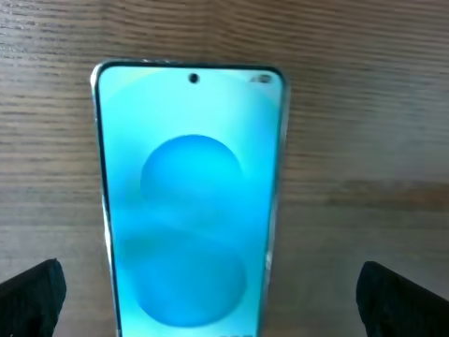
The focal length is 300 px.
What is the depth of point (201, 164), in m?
0.119
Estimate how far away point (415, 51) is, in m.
0.126
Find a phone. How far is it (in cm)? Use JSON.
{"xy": [191, 118], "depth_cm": 11.3}
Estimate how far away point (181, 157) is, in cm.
11.8
